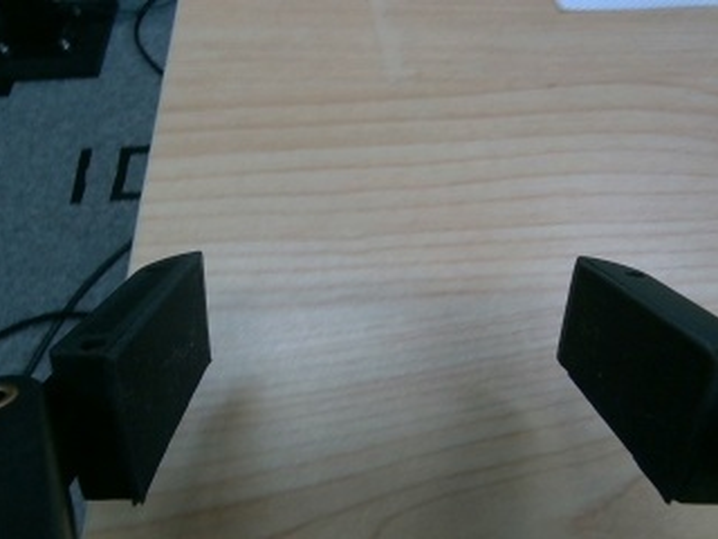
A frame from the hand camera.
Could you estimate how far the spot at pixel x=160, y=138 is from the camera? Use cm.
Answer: It's 15.4 centimetres away.
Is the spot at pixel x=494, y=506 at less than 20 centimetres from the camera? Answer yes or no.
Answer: Yes
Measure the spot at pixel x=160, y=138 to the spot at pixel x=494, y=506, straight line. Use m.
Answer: The distance is about 0.140 metres.
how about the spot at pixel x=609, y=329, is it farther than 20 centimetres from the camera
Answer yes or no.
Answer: No
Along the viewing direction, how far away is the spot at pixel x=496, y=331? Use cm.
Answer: I'd say 12.3 centimetres.
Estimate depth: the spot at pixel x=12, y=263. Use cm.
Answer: 82.6 centimetres.
